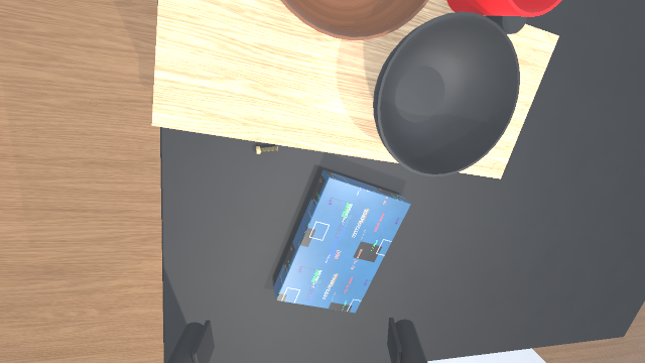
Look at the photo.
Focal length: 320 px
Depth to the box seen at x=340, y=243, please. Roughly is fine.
~43 cm.

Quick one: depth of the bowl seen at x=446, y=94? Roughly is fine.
~41 cm.

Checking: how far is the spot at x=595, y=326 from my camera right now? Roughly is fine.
~71 cm.

